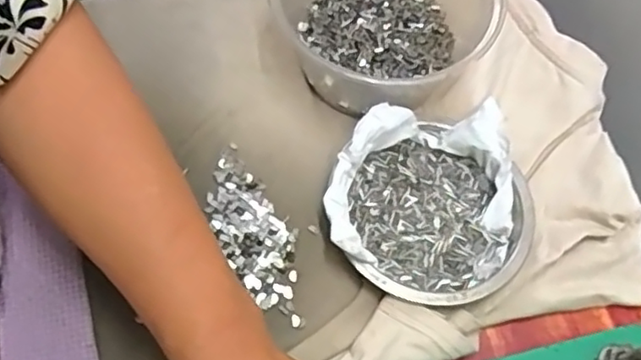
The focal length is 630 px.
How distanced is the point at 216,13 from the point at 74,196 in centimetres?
21.8

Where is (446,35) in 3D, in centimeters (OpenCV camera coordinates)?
(8.7, -10.0, 43.7)

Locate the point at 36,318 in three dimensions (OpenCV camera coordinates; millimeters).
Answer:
(-163, 79, 363)

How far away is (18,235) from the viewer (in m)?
0.381

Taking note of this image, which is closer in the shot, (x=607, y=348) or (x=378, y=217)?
(x=607, y=348)

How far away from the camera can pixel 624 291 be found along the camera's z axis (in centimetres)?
39.1

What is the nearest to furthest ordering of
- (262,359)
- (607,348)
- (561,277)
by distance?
(262,359)
(607,348)
(561,277)

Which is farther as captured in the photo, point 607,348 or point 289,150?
point 289,150

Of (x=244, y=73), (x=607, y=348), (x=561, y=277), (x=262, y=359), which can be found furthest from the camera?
(x=244, y=73)

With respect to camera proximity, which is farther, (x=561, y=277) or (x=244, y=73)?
(x=244, y=73)

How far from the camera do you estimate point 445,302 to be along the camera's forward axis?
35.5 cm

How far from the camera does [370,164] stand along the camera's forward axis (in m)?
0.408

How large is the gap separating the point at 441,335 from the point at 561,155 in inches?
6.49

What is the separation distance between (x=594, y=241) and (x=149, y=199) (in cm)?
27.2

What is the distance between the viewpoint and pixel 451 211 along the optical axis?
398mm

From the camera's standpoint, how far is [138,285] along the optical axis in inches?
11.13

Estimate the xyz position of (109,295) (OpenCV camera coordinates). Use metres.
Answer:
(-0.123, 0.067, 0.368)

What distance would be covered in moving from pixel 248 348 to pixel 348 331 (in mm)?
99

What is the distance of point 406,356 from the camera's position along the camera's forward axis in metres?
0.340

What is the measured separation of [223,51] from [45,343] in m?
0.218

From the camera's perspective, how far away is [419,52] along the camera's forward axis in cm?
42.3

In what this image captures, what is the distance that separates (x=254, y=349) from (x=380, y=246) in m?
0.132

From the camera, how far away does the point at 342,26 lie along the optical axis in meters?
0.431
